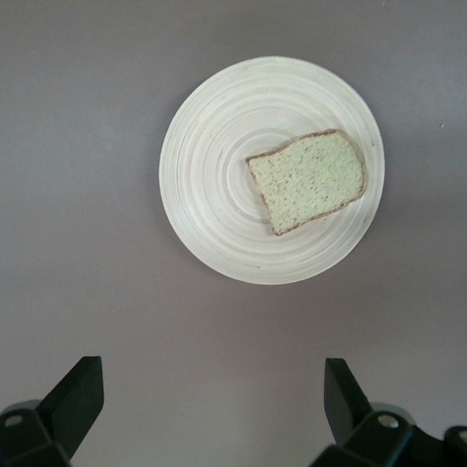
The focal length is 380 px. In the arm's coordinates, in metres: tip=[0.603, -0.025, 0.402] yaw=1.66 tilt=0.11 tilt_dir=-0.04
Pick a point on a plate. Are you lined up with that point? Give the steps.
Plate: at (214, 196)
Where the gripper would land: (234, 227)
Error right in the picture ≈ -0.027 m
Error up in the picture ≈ 0.046 m
Picture right, in the arm's axes = (cos(yaw), sin(yaw)) = (cos(1.66), sin(1.66)) = (-0.089, 0.996)
Picture up, in the arm's axes = (-sin(yaw), cos(yaw)) = (-0.996, -0.089)
Move = error right * picture right + error up * picture up = -0.027 * (-0.089, 0.996) + 0.046 * (-0.996, -0.089) = (-0.043, -0.031) m
New position = tip + move = (0.603, -0.025) + (-0.043, -0.031) = (0.560, -0.056) m
Distance to move = sqrt((-0.043)^2 + (-0.031)^2) = 0.053 m
Lined up (within 0.02 m)? 0.053 >= 0.02, so no
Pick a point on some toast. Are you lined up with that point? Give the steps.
Toast: at (308, 181)
Where the gripper would land: (234, 227)
Error right in the picture ≈ 0.103 m
Error up in the picture ≈ 0.065 m
Picture right, in the arm's axes = (cos(yaw), sin(yaw)) = (cos(1.66), sin(1.66)) = (-0.089, 0.996)
Picture up, in the arm's axes = (-sin(yaw), cos(yaw)) = (-0.996, -0.089)
Move = error right * picture right + error up * picture up = 0.103 * (-0.089, 0.996) + 0.065 * (-0.996, -0.089) = (-0.074, 0.097) m
New position = tip + move = (0.603, -0.025) + (-0.074, 0.097) = (0.529, 0.072) m
Distance to move = sqrt((-0.074)^2 + 0.097^2) = 0.122 m
Lined up (within 0.02 m)? 0.122 >= 0.02, so no
